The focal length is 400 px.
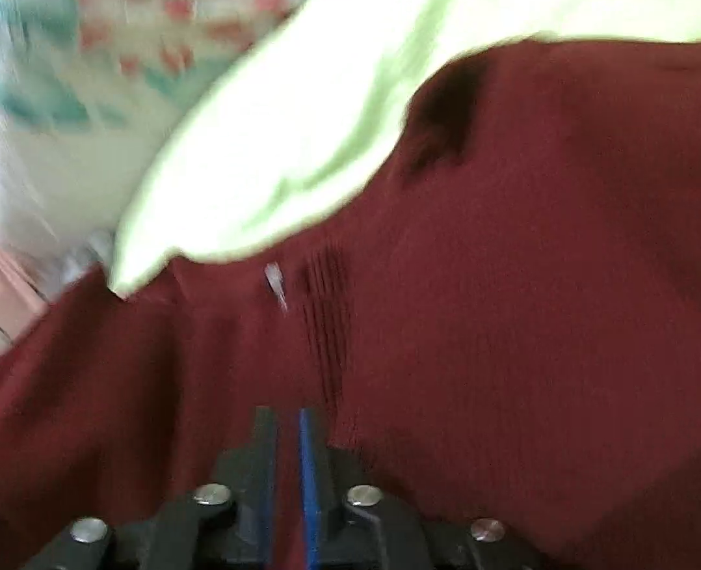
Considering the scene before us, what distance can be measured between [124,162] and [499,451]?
58.2cm

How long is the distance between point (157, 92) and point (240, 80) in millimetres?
115

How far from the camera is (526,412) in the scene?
4.01 inches

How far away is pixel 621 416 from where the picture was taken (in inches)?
3.21

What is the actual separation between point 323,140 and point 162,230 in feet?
0.987

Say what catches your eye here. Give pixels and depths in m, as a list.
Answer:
- white floral quilt (108, 17): 0.309 m
- dark red sweater (551, 290): 0.109 m

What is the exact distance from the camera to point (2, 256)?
2.051ft

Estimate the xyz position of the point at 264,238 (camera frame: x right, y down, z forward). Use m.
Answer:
(-0.064, -0.036, 0.298)

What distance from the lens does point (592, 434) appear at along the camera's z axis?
0.086 m

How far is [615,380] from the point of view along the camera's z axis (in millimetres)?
87

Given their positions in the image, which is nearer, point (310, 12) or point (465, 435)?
point (465, 435)

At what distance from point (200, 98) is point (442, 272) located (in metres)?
0.426

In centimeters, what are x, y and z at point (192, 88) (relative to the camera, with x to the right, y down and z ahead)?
(-18.0, -24.3, 41.7)

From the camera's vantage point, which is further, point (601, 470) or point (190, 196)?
point (190, 196)

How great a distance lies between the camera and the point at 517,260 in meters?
0.120

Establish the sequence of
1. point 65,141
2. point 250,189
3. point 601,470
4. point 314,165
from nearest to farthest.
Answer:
point 601,470
point 314,165
point 250,189
point 65,141

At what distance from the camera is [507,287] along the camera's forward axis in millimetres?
119

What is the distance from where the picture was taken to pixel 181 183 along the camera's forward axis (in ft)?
1.480
